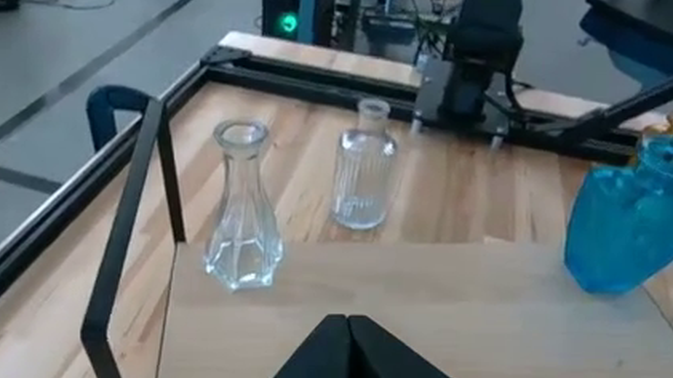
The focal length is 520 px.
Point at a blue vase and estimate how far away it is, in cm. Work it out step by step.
Pixel: (638, 221)
Opposite edges: (604, 166), (672, 258)
Apparent size = sqrt((672 - 604)^2 + (258 - 166)^2) = 114 px
Real size ≈ 8.6 cm
Depth = focal length * real size / apparent size = 520 * 8.6 / 114 = 39.2 cm
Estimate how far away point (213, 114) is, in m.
0.70
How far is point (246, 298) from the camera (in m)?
0.41
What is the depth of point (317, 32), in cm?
192.6
